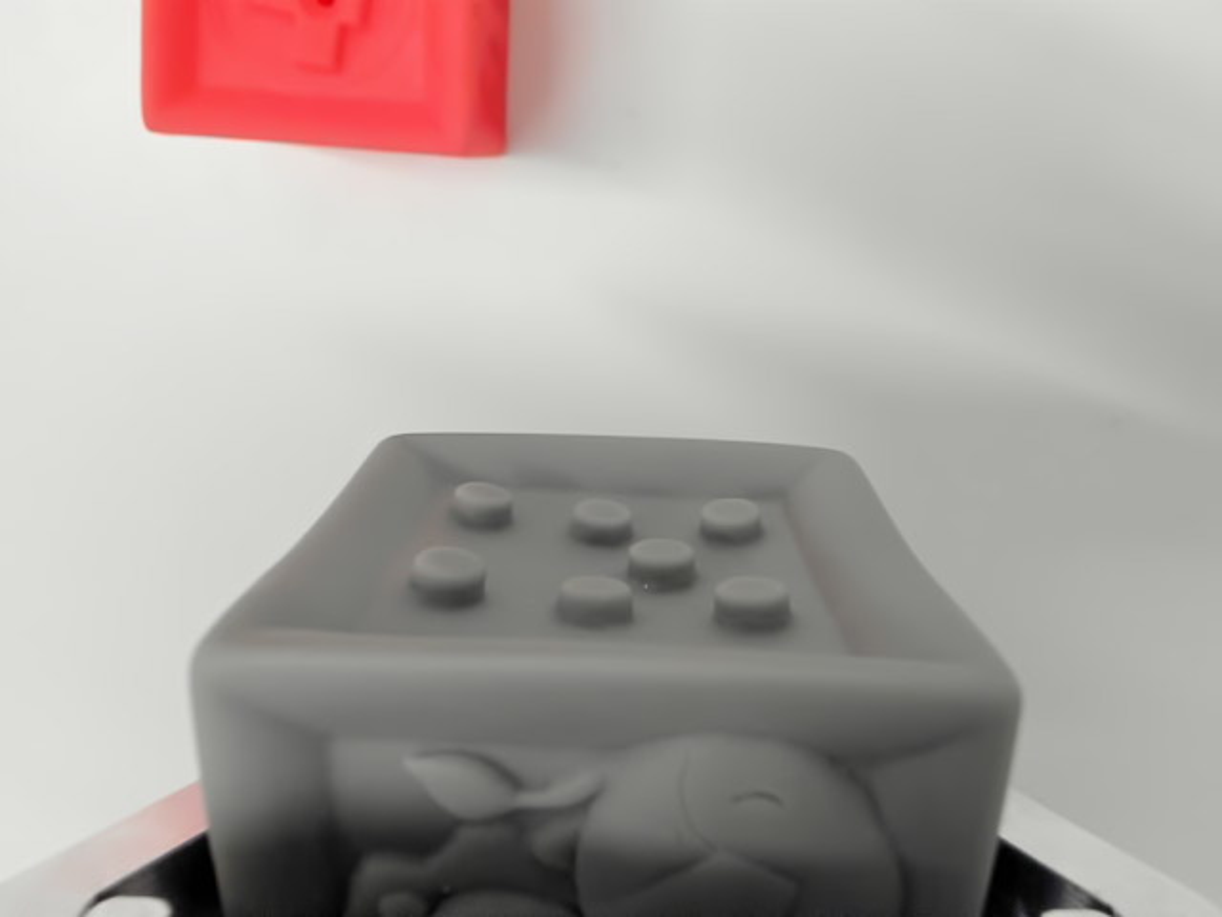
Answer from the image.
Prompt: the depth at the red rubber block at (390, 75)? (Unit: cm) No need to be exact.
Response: about 16 centimeters

